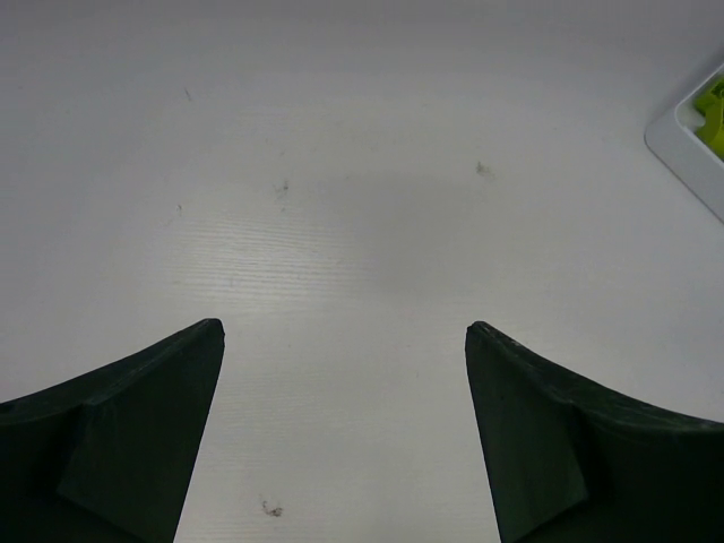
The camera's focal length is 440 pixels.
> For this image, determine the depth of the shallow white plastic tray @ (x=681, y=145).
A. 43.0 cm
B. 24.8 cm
A. 43.0 cm
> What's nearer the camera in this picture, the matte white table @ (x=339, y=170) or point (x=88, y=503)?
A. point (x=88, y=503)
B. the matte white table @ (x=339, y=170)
A. point (x=88, y=503)
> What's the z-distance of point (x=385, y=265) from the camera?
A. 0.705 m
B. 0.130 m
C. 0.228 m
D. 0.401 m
D. 0.401 m
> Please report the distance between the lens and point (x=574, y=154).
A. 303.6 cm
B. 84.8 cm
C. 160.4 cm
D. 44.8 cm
D. 44.8 cm
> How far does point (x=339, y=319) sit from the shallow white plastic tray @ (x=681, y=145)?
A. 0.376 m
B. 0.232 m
A. 0.376 m
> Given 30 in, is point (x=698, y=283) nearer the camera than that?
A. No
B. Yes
B. Yes
